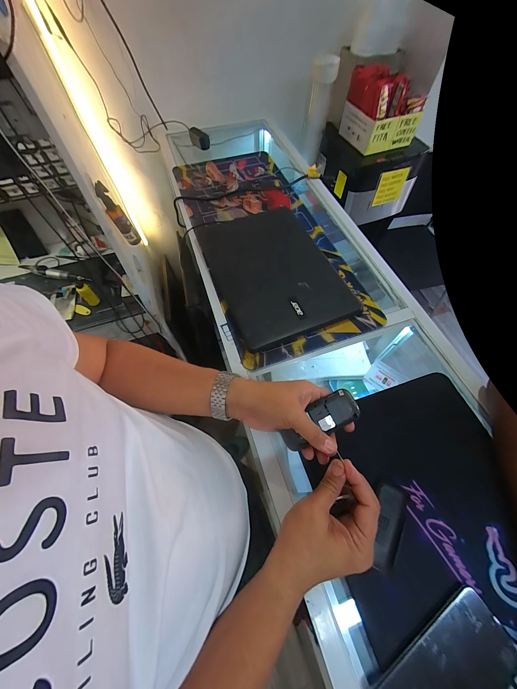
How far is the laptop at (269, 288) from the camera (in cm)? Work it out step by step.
Edge pixels: (250, 215), (300, 336)
Real size parallel to the image plane ≈ 28.5 cm
Size in pixels = √((300 − 250)² + (336 − 215)²) = 131 px
Focal length ≈ 250 px
Distance from the camera = focal length × real size ÷ size in pixels = 250 × 28.5 ÷ 131 = 54.4 cm
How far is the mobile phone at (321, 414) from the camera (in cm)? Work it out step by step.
Edge pixels: (283, 440), (355, 400)
Real size parallel to the image plane ≈ 10.9 cm
Size in pixels = √((355 − 283)² + (440 − 400)²) = 82 px
Distance from the camera = focal length × real size ÷ size in pixels = 250 × 10.9 ÷ 82 = 33.2 cm
